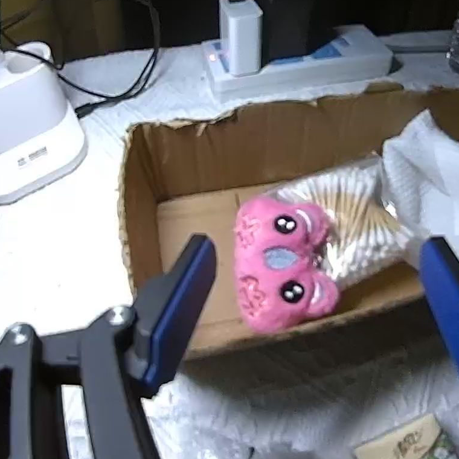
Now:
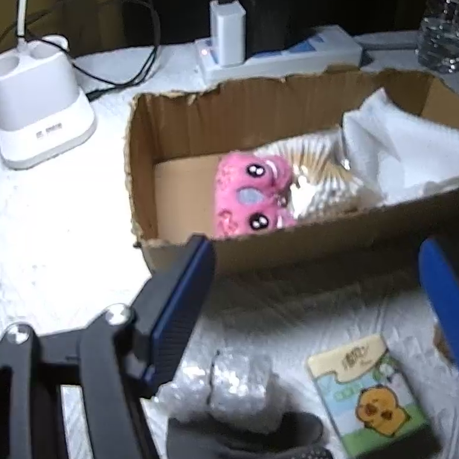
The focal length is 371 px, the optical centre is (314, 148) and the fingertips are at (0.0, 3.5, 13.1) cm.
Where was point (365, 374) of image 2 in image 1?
out of view
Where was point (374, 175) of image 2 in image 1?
[417, 213]
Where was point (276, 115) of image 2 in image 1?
[304, 143]
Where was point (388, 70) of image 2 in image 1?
[435, 89]
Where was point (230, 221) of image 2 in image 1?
[256, 290]
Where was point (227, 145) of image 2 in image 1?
[245, 180]
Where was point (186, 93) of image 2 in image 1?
[194, 122]
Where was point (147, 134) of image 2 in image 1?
[147, 172]
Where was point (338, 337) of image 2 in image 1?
[384, 415]
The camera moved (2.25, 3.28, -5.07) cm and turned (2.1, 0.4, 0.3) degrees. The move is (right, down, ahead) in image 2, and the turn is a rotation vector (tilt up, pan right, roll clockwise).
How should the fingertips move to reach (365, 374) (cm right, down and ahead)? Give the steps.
Same point in image 1: out of view, so can't triangulate
Estimated depth: about 16.9 cm
Right of the camera: about 2.7 cm
Down from the camera: about 12.0 cm
Offset = (right, down, depth) - fingertips = (2.7, 12.0, 16.9) - (0.0, 3.5, 13.1) = (2.7, 8.5, 3.8) cm
Would the fingertips close on that exact spot? no
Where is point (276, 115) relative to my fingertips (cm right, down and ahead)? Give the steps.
Same point in image 1: (304, 143)
Lens distortion: small
Without the rotation = (304, 143) rotated by (-2.1, -0.4, -0.3) degrees = (301, 157)
Disparity in y = 157 - 115 = 42 px
Pixels from centre = 157 - 148 = 9 px
Depth = (focal length * move down - pixels from centre * move ahead) / disparity = (371 * 3.28 - 9 * (-5.07)) / 42 = (1216.88 - (-45.63)) / 42 = 1262.51 / 42 = 30.1 cm
Right of the camera = (x - centre x) * depth / focal length = (276 - 314) * 30.1 / 371 = -3.1 cm
Down from the camera = (y - centre y) * depth / focal length = (115 - 148) * 30.1 / 371 = -2.7 cm
Offset = (right, down, depth) - fingertips = (-3.1, -2.7, 30.1) - (0.0, 3.5, 13.1) = (-3.1, -6.2, 17.0) cm
Would the fingertips close on that exact spot? no
